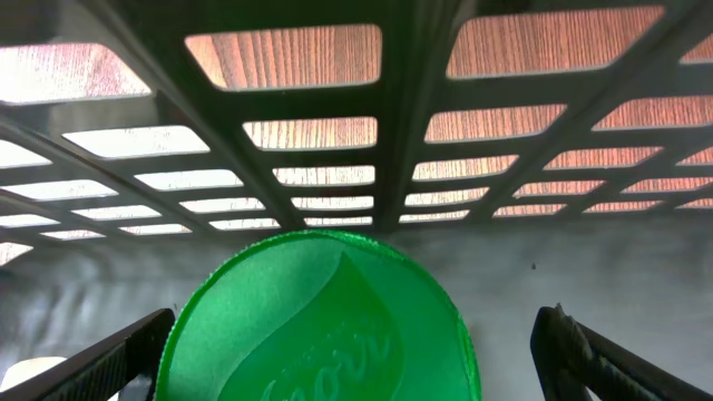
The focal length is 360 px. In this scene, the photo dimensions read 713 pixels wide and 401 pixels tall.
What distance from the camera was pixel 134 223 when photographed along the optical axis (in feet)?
0.43

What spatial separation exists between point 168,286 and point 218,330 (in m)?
0.10

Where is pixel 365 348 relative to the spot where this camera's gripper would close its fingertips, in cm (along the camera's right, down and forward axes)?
(0.3, -0.4, -2.2)

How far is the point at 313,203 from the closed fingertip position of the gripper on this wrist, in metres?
0.04

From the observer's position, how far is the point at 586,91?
6.3 centimetres

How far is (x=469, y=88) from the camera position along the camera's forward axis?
62 mm

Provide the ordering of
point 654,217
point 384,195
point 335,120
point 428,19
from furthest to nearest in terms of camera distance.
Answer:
point 654,217 → point 384,195 → point 335,120 → point 428,19

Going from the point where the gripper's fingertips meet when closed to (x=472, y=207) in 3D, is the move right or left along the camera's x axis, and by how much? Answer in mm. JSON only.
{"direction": "right", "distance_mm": 42}

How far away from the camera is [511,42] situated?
20.4 centimetres

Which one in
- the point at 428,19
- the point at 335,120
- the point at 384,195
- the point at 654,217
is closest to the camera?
the point at 428,19

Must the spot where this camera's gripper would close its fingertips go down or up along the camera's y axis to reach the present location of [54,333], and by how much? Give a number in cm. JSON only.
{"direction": "down", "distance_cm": 2.5}

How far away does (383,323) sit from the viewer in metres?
0.07

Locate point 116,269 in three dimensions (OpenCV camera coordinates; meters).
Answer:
(-0.109, 0.031, 0.162)

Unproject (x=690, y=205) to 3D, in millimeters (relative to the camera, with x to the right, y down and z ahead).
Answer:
(125, 2, 134)

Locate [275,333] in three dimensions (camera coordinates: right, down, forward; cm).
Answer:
(-1.7, 2.7, 7.4)

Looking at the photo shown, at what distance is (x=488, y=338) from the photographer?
15.1 cm

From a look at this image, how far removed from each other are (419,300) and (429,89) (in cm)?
4.2

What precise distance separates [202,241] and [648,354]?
0.19m

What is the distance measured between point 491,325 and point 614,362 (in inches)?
3.49

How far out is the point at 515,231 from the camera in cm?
15.7

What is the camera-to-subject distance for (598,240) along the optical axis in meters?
0.16

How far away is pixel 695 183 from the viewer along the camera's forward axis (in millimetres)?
112

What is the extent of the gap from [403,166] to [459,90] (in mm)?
32

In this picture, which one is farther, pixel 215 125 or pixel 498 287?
pixel 498 287

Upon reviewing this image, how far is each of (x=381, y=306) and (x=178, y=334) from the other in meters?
0.04

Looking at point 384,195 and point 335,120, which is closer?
point 335,120

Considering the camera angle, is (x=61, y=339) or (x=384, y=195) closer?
(x=384, y=195)
